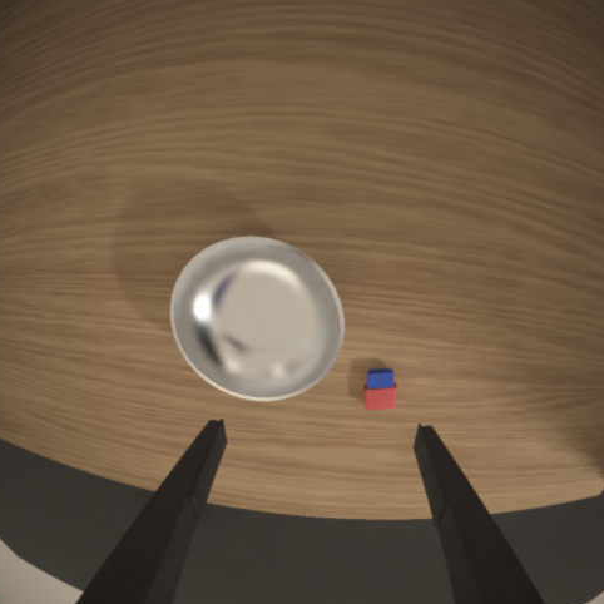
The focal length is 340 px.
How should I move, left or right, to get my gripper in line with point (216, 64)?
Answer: Left
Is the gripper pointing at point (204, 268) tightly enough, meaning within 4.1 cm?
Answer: No
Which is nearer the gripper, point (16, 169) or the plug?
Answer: The plug
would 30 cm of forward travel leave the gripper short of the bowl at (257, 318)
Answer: No
